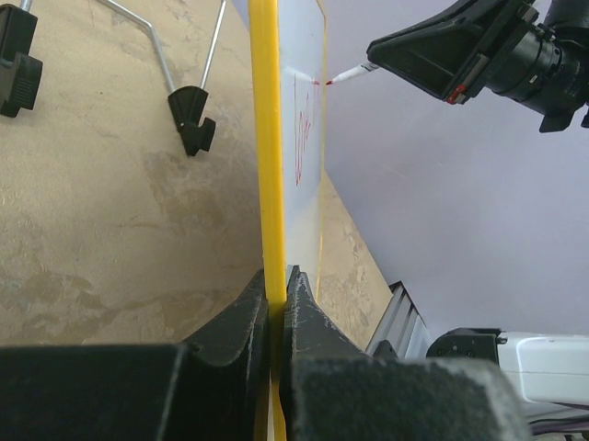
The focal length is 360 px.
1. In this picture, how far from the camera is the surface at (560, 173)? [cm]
From where the picture was taken, the surface at (560, 173) is about 53.3 cm away.
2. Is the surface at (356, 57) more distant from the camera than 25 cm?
Yes
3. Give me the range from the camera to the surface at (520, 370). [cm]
Looking through the camera, the surface at (520, 370) is about 31.7 cm away.
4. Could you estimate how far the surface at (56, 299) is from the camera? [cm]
Looking through the camera, the surface at (56, 299) is about 19.8 cm away.
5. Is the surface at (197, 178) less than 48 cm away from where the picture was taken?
Yes
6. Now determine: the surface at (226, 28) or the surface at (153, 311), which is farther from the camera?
In terms of distance to the camera, between the surface at (226, 28) and the surface at (153, 311) the larger belongs to the surface at (226, 28).
